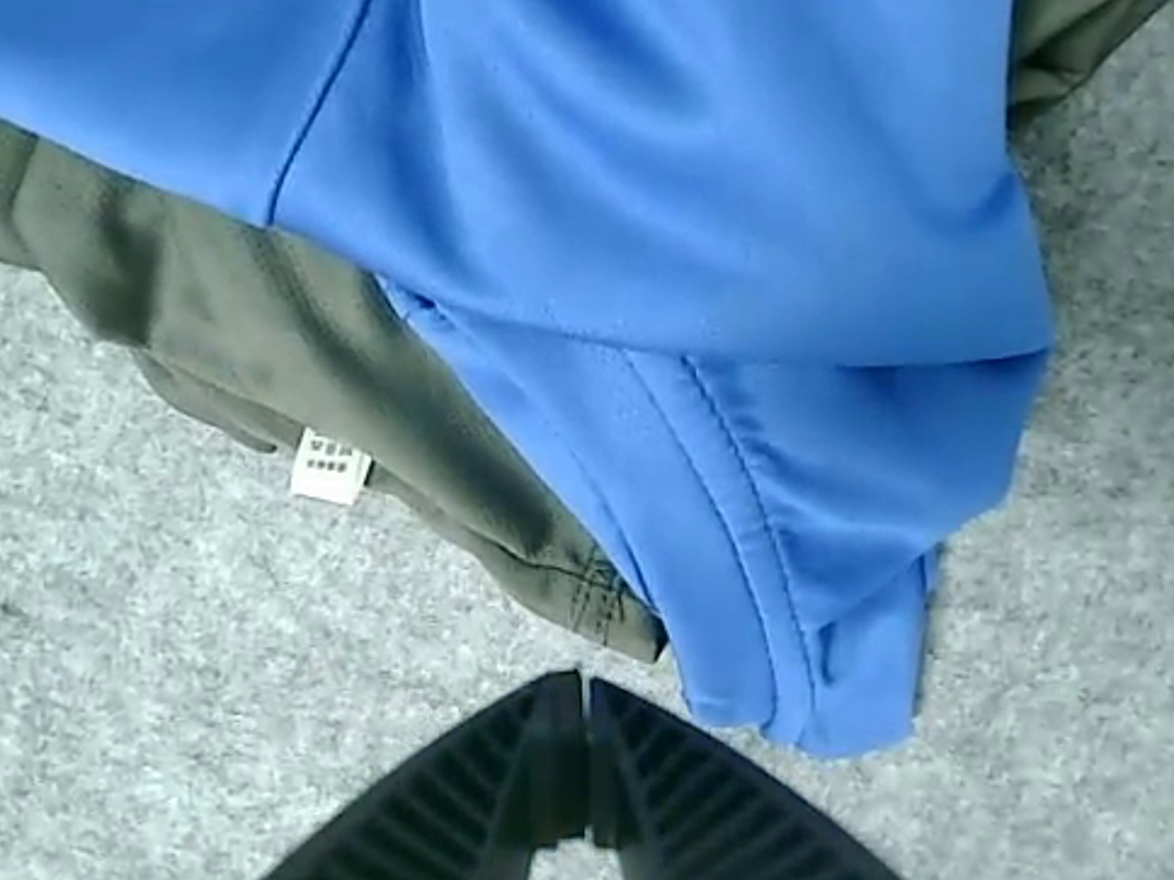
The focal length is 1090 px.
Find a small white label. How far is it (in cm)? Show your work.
Pixel: (328, 464)
Endpoints: (293, 459), (365, 483)
Size in the image = √((365 - 293)² + (483 - 459)²) = 76 px
Actual size ≈ 1.6 cm
Distance = focal length · actual size / size in the image = 1090 · 1.6 / 76 = 22.9 cm
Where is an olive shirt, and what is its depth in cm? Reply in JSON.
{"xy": [241, 333], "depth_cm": 20.1}
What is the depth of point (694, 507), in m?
0.19
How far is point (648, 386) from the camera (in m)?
0.17
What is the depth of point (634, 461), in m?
0.18
